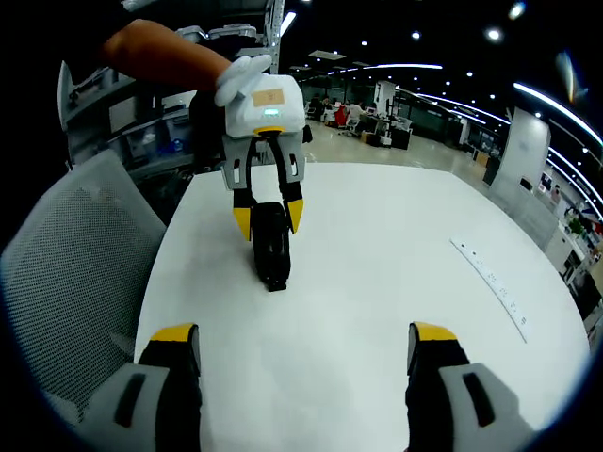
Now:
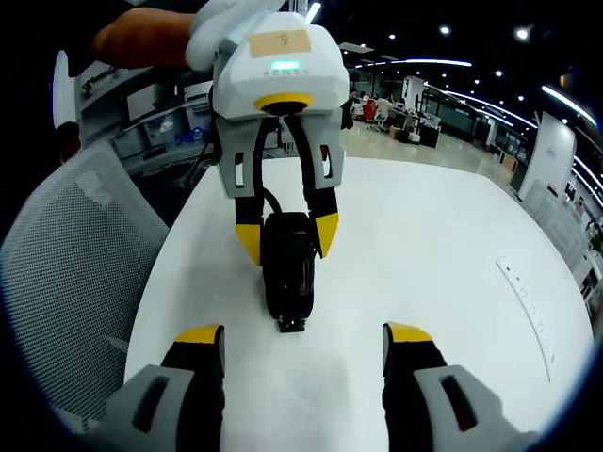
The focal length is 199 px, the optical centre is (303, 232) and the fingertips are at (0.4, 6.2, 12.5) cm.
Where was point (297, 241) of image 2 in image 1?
[277, 219]
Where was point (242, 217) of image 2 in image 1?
[238, 202]
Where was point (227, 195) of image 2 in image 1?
[228, 188]
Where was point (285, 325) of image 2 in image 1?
[271, 283]
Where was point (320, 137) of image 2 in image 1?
[289, 149]
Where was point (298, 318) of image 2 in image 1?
[281, 277]
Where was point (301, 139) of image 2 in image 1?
[276, 150]
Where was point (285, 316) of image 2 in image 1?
[271, 276]
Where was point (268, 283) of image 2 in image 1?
[257, 251]
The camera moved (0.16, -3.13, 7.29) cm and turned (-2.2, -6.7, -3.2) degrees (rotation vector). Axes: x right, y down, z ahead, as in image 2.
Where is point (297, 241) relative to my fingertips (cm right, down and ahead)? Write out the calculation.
Match in image 1: (277, 219)
Lens distortion: small
Corrected for the turn = (277, 219) rotated by (2.2, 6.7, 3.2) degrees = (301, 211)
Shift in y = 211 - 241 = -30 px
Pixels from centre = 211 - 232 = -21 px
Depth = (focal length · move down - pixels from centre · move ahead) / shift = (199 · (-3.13) - (-21) · 7.29) / (-30) = (-622.87 - (-153.09)) / (-30) = -469.78 / (-30) = 15.7 cm
Right of the camera = (x - centre x) · depth / focal length = (297 - 303) · 15.7 / 199 = -0.5 cm
Down from the camera = (y - centre y) · depth / focal length = (241 - 232) · 15.7 / 199 = 0.7 cm
Offset = (right, down, depth) - fingertips = (-0.5, 0.7, 15.7) - (0.4, 6.2, 12.5) = (-0.9, -5.5, 3.2) cm
Would the fingertips close on that exact spot? no
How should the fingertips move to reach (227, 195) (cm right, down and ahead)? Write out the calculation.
Match in image 1: (228, 188)
Lens distortion: too large to triangulate
Depth ≈ 14.5 cm
Right of the camera ≈ -5.9 cm
Down from the camera ≈ -2.9 cm
Offset = (right, down, depth) - fingertips = (-5.9, -2.9, 14.5) - (0.4, 6.2, 12.5) = (-6.3, -9.1, 2.0) cm
Would the fingertips close on that exact spot? no
